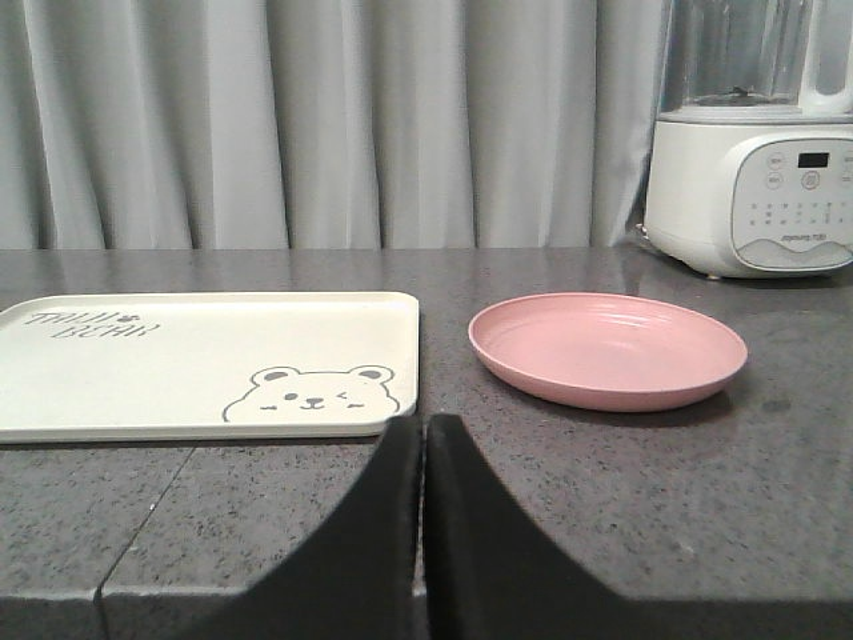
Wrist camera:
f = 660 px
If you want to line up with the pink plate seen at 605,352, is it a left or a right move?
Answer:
Right.
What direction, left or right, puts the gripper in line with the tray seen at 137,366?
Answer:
Left.
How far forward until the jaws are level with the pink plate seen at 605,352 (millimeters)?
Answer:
358mm.
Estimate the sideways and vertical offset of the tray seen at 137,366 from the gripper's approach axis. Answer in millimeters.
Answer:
Left by 216mm and down by 159mm.
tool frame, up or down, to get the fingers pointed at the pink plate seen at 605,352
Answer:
Down.
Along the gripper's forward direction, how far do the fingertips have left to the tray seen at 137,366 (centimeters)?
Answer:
35.5cm.
